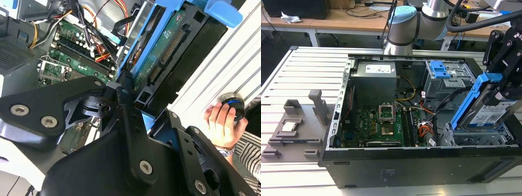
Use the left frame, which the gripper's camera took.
Relative to the camera, the round blue-topped knob at (235, 104) sits at a depth of 41.8 centimeters.
Relative to the camera, the spot at pixel (219, 164) sits at a depth of 9.1 centimeters.
Relative to the camera, the spot at pixel (191, 175) sits at a depth of 7.0 centimeters.
Relative to the camera, the spot at pixel (151, 73) sits at a depth of 11.3 centimeters.
Relative to the camera, the spot at pixel (198, 136) sits at a depth of 11.1 centimeters.
Relative to the camera, the spot at pixel (106, 17) sits at a depth of 36.5 centimeters.
The depth of the spot at pixel (248, 31) exceeds that of the spot at pixel (126, 122) by 28.2 centimeters.
The segment joining the round blue-topped knob at (235, 104) and the spot at pixel (191, 175) has a length of 42.8 centimeters.
